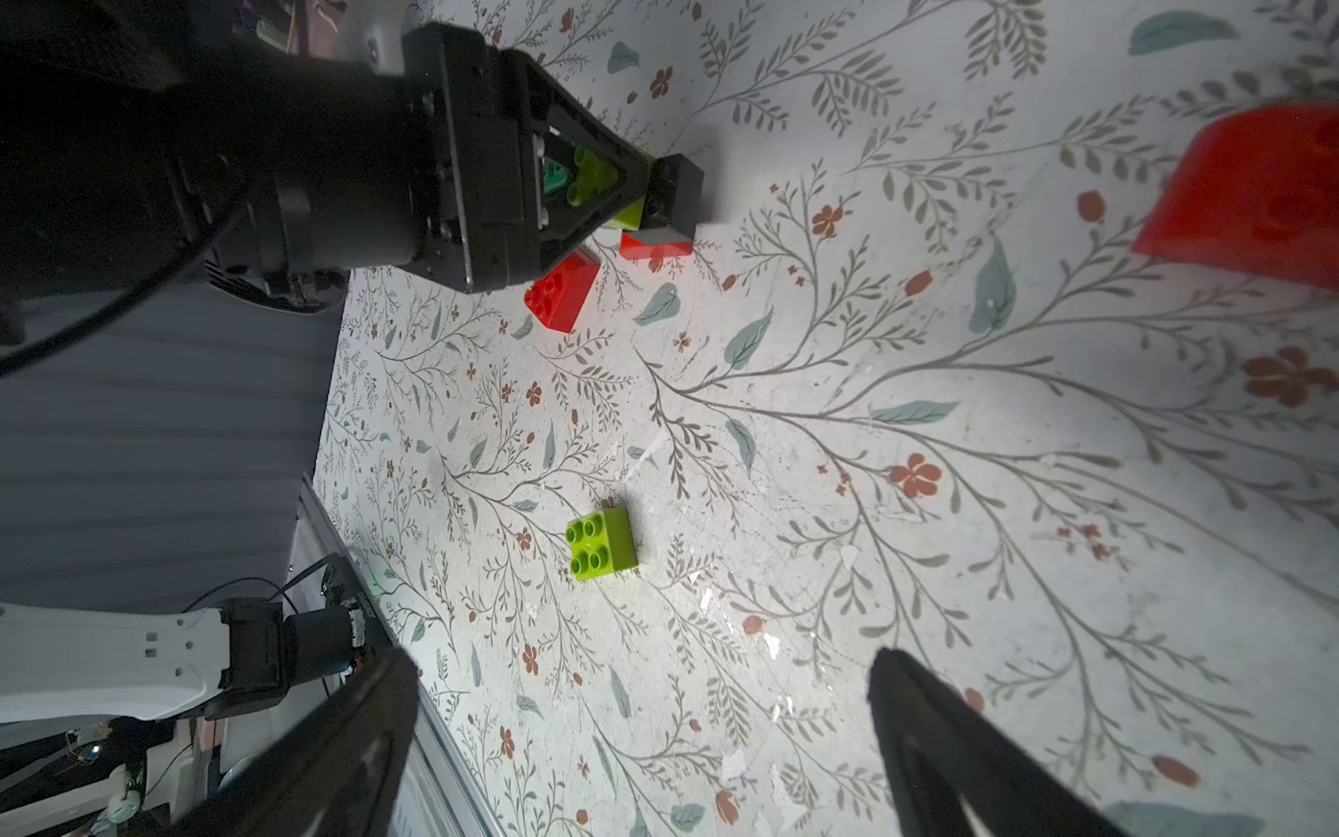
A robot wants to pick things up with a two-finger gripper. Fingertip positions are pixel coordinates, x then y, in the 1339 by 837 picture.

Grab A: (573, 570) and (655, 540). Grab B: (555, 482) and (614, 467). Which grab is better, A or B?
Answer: A

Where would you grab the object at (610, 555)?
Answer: [[573, 506], [657, 558]]

